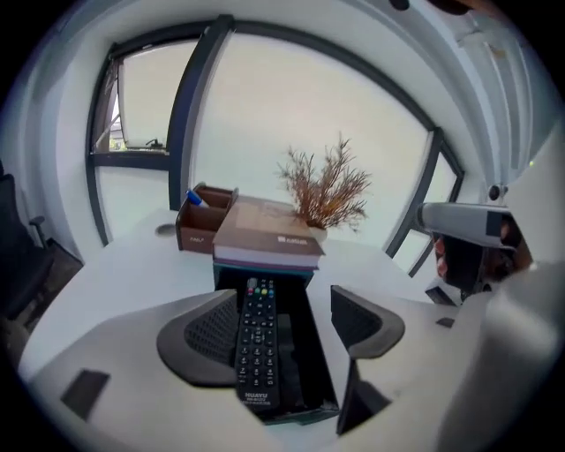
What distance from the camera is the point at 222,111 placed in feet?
1.684

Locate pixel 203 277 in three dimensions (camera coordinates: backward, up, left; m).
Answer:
(-0.208, -0.095, 0.143)

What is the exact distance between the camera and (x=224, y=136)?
0.572 metres

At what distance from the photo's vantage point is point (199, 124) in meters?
0.518

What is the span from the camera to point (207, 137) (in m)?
0.556

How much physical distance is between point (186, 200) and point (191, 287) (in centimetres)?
16.7

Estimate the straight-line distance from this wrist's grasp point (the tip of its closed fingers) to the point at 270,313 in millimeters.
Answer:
75

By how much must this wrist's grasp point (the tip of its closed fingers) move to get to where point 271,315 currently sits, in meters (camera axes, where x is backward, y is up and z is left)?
(-0.038, -0.061, 0.024)

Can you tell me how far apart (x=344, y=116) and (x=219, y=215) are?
2.738 ft

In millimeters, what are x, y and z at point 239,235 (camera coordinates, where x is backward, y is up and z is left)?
(-182, -15, 62)

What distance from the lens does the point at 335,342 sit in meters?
0.157

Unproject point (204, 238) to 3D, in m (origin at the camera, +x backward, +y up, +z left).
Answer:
(-0.237, -0.028, 0.155)

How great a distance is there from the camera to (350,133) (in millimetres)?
642

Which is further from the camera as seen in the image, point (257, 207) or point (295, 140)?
point (295, 140)

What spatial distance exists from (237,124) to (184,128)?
0.254 metres

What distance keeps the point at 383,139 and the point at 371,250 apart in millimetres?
754

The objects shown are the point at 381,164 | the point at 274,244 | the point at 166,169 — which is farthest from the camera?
the point at 381,164

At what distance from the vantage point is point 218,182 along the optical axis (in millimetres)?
664

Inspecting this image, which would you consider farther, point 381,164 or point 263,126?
point 381,164

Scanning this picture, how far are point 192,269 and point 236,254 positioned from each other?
127 mm

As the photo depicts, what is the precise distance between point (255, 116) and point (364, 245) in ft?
2.597

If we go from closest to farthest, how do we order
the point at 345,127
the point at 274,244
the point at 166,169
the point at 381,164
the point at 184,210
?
the point at 274,244
the point at 184,210
the point at 166,169
the point at 345,127
the point at 381,164

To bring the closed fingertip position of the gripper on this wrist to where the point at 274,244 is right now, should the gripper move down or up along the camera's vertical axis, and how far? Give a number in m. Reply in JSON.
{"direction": "up", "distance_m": 0.025}

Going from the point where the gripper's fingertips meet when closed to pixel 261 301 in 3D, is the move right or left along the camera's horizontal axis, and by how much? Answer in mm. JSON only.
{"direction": "left", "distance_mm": 38}

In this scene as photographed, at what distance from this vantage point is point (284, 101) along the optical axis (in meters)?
0.538

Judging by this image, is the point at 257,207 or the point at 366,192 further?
the point at 366,192

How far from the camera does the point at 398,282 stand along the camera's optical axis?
0.325 m
